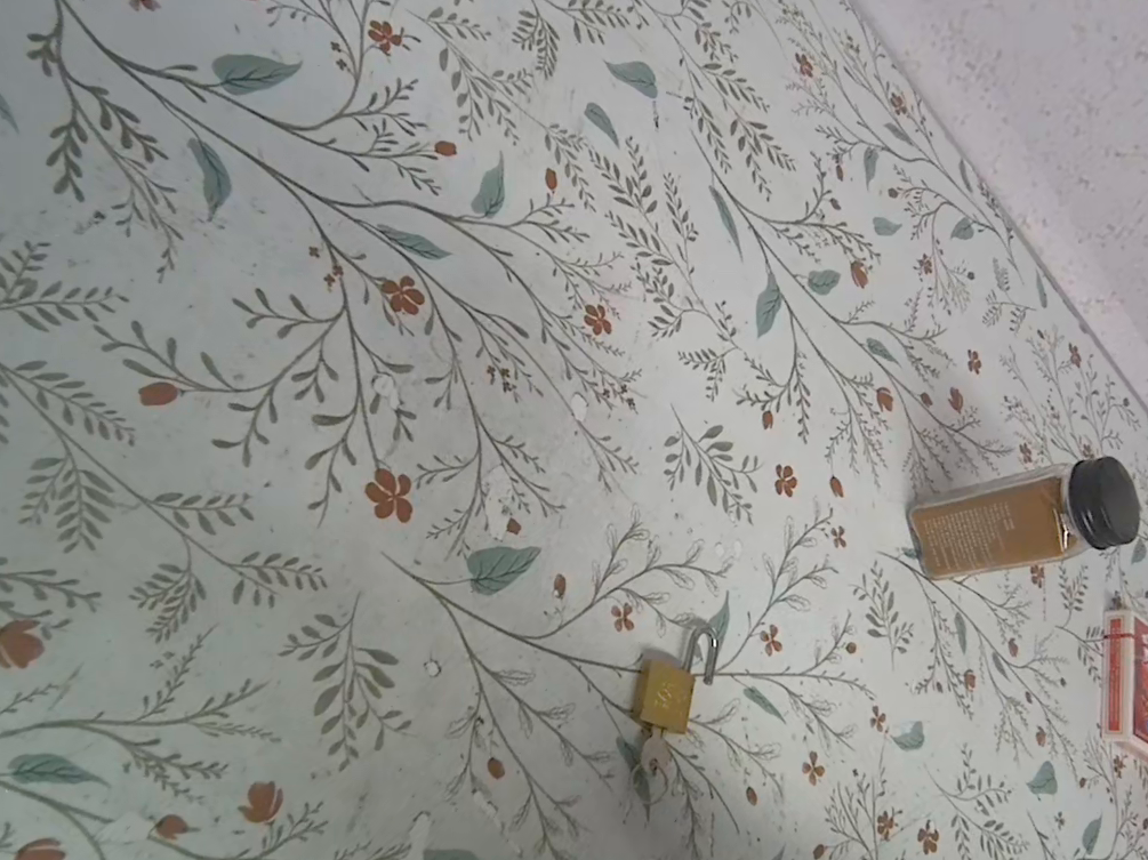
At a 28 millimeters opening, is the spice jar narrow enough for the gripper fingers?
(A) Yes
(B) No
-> B
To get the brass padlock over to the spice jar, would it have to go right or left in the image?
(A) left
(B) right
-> B
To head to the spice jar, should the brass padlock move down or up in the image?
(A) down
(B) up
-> B
